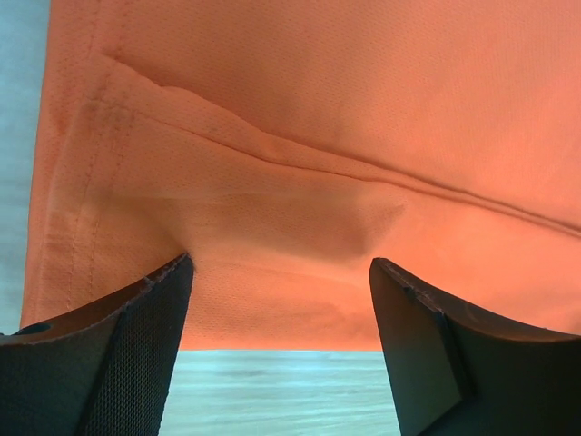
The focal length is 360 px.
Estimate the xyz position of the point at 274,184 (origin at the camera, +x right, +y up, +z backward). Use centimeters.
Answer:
(-0.7, 1.4, -13.9)

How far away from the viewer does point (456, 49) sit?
0.452ft

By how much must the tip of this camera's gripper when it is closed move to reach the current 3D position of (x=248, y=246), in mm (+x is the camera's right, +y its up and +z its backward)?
(-15, 7, -2)

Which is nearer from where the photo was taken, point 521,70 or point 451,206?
point 521,70

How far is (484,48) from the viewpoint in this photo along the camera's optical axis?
0.463 feet

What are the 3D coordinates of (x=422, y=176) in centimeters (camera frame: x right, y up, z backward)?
(6.1, 2.0, -16.5)

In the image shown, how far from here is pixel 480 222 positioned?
0.189 m

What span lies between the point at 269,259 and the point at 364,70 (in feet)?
0.284

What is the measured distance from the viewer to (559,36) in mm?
149

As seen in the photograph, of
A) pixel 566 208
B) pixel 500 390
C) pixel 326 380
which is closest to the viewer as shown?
pixel 500 390

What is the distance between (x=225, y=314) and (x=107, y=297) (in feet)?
0.253

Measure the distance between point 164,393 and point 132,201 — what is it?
0.066 m

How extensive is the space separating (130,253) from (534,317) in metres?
0.271

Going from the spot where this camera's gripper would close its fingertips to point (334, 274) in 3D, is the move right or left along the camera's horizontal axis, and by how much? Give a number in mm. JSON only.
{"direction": "right", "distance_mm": 25}

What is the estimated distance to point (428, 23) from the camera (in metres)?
0.129

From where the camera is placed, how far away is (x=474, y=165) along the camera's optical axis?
0.171 m

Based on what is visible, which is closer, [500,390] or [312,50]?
[500,390]

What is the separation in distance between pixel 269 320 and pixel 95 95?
12.5cm

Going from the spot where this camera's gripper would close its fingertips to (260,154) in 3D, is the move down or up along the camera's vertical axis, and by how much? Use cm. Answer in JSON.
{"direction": "up", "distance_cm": 4.2}

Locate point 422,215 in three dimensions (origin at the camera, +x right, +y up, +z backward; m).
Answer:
(0.064, 0.002, -0.173)

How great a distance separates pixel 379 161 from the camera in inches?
6.04

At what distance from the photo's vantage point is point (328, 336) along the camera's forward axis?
0.207 m

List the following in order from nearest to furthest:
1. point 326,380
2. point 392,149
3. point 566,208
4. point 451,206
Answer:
point 392,149
point 451,206
point 566,208
point 326,380

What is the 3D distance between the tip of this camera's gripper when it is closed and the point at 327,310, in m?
0.059

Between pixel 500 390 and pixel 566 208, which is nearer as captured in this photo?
pixel 500 390

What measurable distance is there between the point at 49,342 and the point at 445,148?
159 millimetres

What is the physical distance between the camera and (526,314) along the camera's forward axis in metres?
0.250
